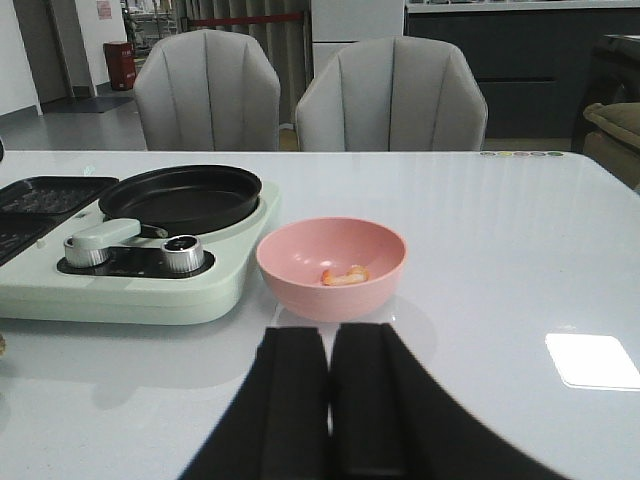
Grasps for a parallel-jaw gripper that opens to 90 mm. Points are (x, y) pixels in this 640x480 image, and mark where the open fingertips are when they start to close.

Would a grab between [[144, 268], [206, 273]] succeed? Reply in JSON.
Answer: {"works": false, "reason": "slips"}

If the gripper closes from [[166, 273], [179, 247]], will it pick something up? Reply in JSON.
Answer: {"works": true}

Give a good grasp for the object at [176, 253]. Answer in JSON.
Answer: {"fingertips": [[165, 280], [203, 241]]}

